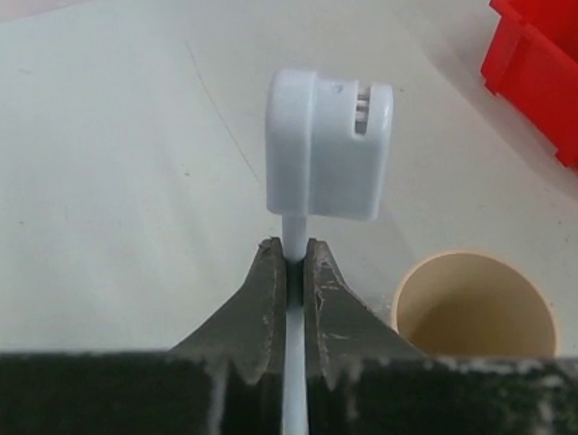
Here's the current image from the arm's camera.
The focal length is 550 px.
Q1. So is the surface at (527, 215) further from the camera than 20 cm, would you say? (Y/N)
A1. Y

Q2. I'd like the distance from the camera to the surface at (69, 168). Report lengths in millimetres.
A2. ~437 mm

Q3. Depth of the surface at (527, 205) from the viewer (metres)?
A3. ~0.42 m

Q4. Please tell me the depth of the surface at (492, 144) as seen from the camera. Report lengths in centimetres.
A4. ~45 cm

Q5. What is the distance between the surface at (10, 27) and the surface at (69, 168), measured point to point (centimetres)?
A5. ~19 cm

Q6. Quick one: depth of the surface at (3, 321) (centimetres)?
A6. ~37 cm

